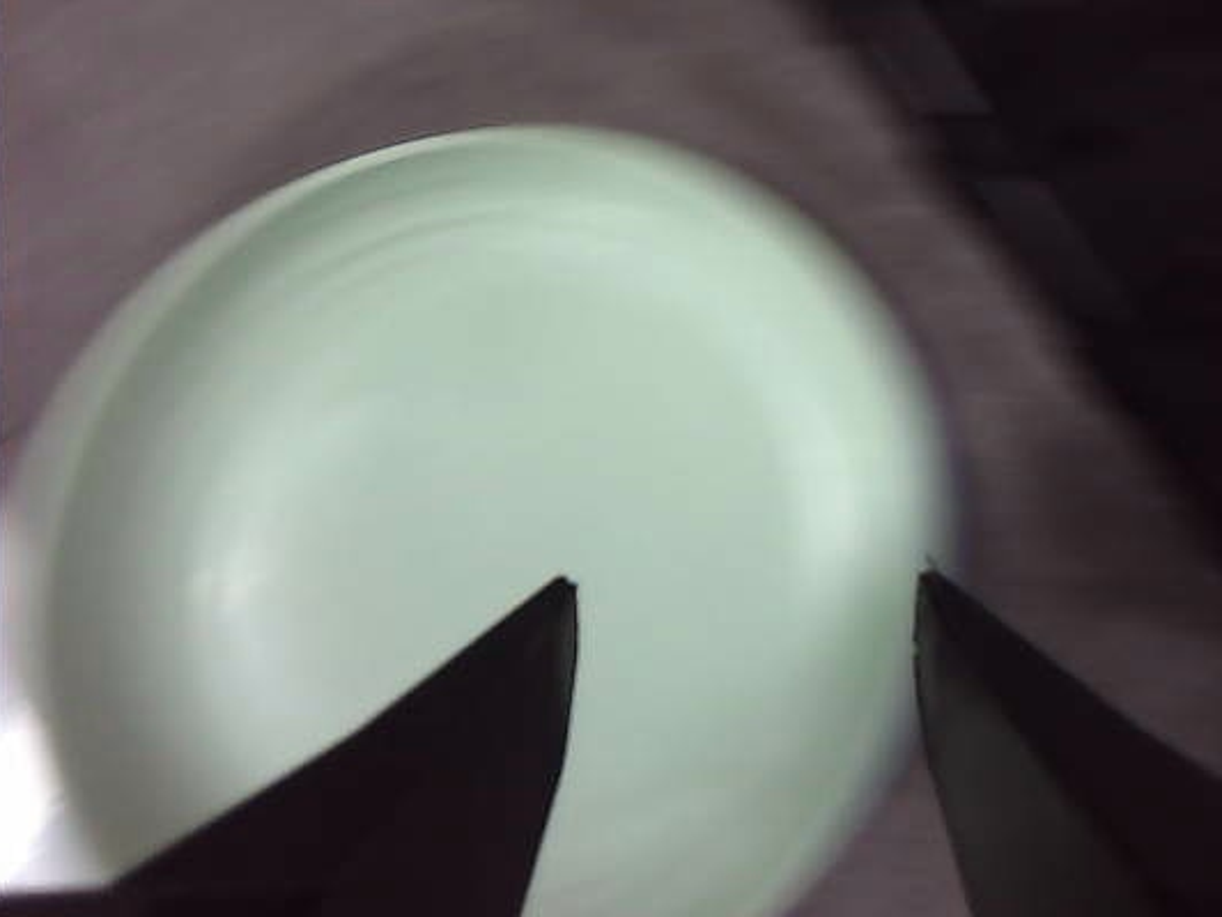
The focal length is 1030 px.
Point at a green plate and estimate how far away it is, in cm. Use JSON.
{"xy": [474, 366], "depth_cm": 27.1}
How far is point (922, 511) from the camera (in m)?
0.283
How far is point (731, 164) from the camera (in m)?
0.295
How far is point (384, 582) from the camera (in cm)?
26.2
